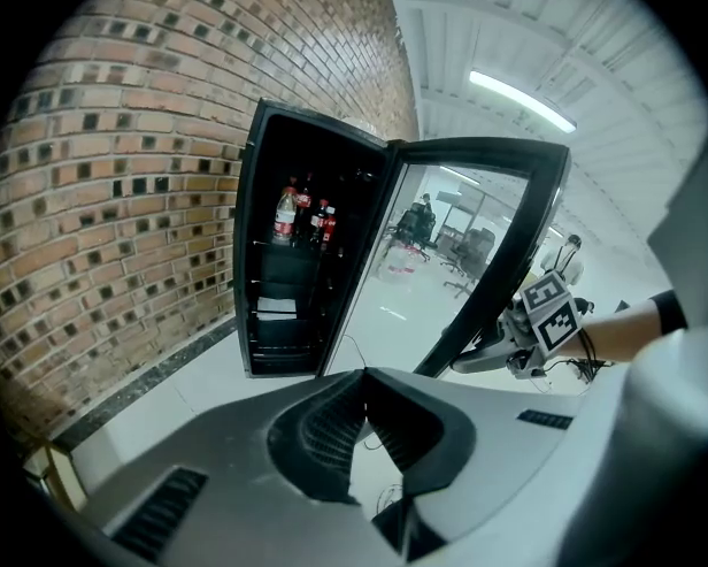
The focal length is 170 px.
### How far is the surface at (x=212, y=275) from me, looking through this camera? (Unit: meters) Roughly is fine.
Approximately 0.66 m

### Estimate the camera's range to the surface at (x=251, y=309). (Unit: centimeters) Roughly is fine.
Approximately 62 cm

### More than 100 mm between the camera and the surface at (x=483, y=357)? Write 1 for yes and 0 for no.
1

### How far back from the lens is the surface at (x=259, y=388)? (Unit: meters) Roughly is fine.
Approximately 0.72 m

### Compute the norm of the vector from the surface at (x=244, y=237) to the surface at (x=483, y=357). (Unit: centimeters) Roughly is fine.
Approximately 54 cm

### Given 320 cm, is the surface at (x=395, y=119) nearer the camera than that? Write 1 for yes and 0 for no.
1

